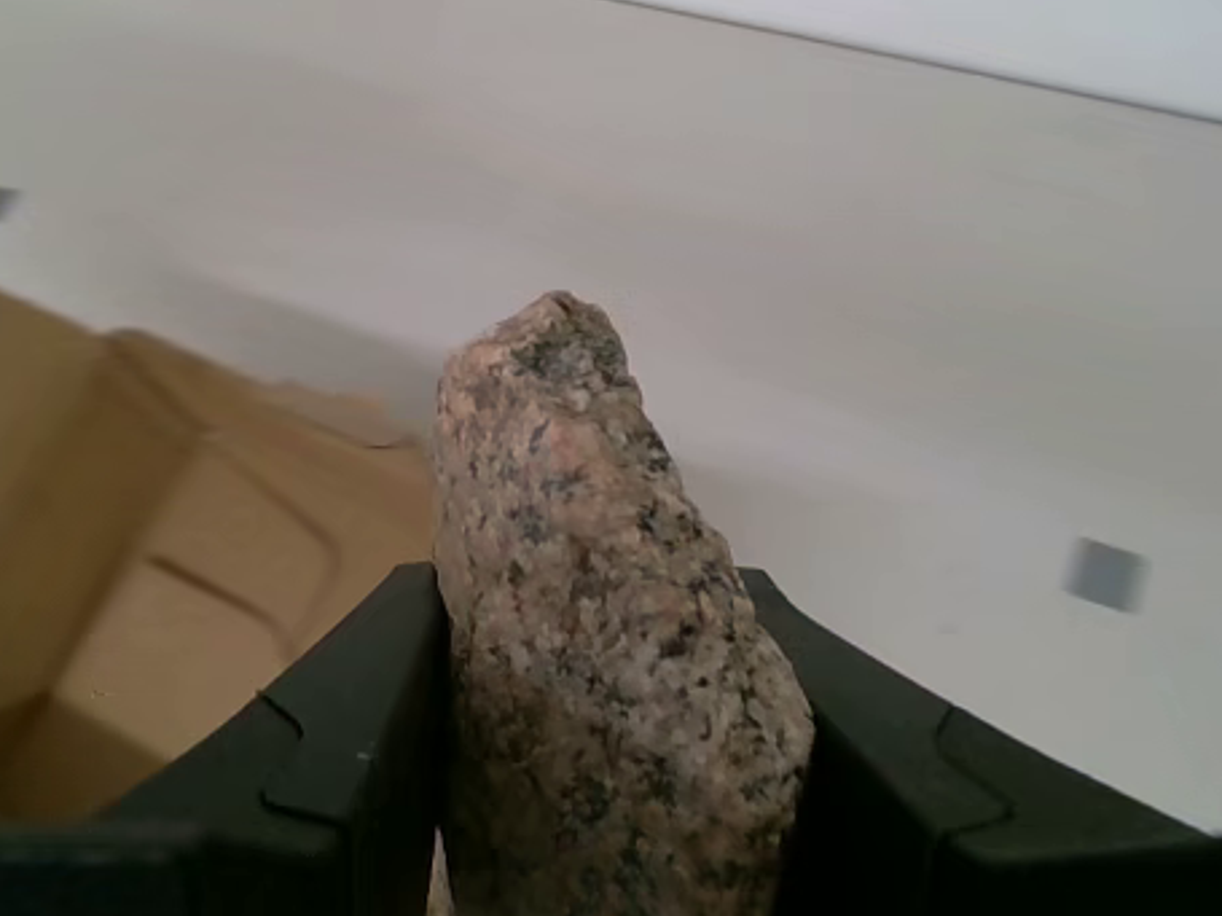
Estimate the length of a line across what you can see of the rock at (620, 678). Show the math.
Physical span: about 2.7 cm
Endpoints: (456, 683), (791, 673)
Span in the image = sqrt((791 - 456)^2 + (683 - 673)^2) = 335 px
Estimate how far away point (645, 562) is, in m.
0.077
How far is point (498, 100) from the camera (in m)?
0.572
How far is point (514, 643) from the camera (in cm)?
8.2
